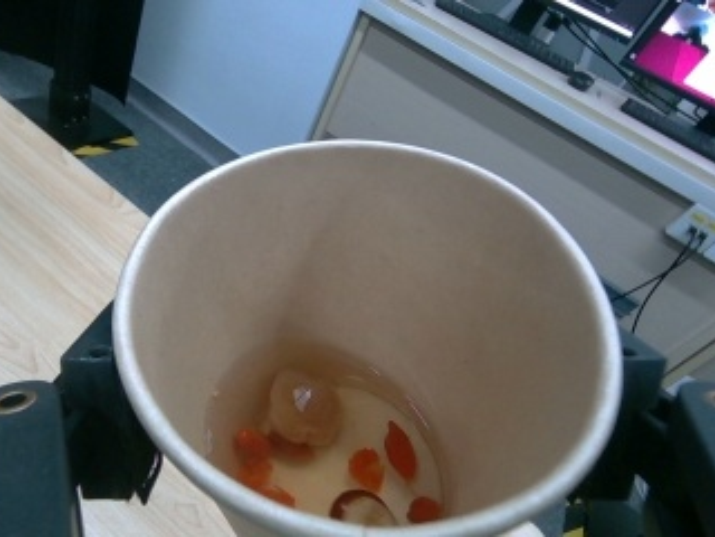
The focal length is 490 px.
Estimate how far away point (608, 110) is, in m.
1.148
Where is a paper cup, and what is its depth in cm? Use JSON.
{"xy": [360, 256], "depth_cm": 11.7}
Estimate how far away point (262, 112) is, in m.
1.618
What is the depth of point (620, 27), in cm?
135.2
